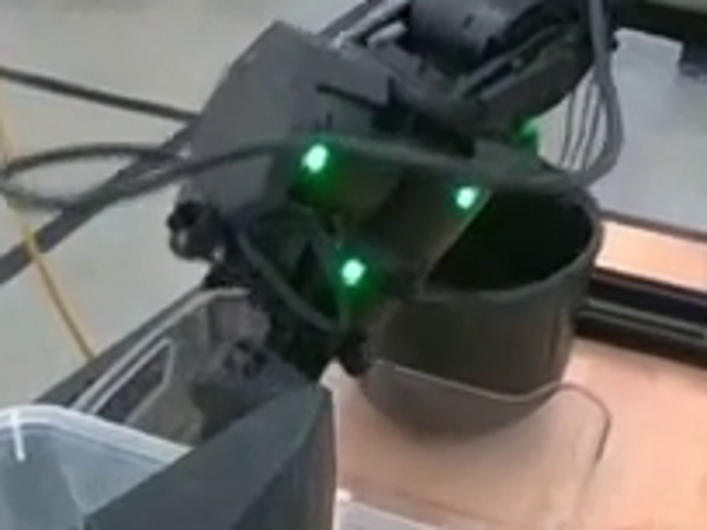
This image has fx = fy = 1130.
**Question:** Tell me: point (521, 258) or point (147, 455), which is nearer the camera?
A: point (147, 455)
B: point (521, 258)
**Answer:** A

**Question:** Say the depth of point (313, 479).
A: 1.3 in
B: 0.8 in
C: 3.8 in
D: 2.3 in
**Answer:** C

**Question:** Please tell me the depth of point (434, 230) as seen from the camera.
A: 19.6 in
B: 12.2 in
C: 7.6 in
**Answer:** A

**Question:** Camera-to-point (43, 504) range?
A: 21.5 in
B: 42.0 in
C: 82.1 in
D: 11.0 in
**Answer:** A

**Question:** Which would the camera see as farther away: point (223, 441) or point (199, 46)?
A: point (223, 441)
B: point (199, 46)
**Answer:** B

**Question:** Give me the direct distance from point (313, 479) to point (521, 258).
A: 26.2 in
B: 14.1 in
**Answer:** A

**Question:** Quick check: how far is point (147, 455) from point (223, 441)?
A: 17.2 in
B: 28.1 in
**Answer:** A

